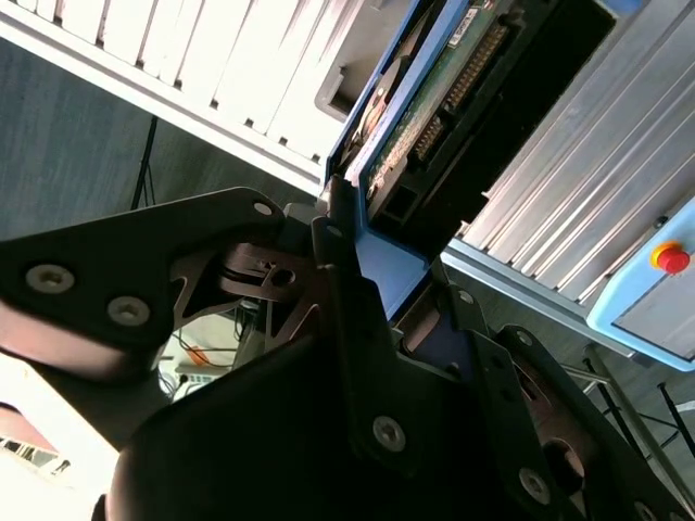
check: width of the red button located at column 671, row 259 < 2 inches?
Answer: Yes
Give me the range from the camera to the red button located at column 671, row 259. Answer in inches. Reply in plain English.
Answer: Maybe 18.6 inches.
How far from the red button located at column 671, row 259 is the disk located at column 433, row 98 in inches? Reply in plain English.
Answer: 19.3 inches or so.
